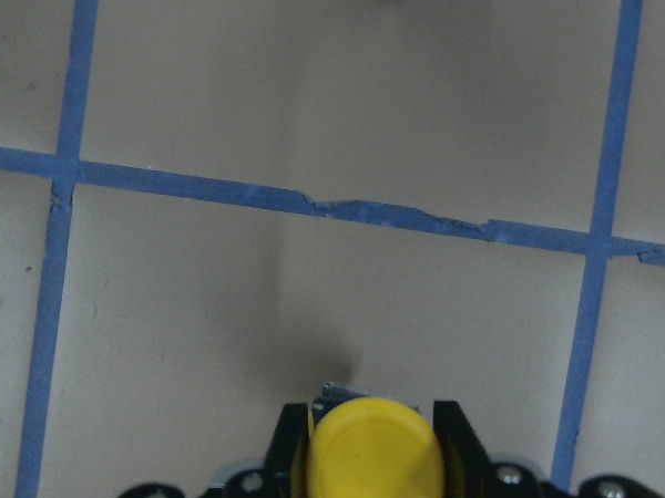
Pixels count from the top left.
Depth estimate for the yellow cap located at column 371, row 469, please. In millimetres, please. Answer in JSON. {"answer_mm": 141}
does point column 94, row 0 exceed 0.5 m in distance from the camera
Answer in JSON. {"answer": false}
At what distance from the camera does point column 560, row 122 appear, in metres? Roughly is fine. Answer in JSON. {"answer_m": 0.23}
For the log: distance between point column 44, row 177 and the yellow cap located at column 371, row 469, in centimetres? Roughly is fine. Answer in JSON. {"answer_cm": 18}
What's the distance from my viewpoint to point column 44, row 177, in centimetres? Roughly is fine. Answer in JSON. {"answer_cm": 22}
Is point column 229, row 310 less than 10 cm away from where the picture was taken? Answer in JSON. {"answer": false}
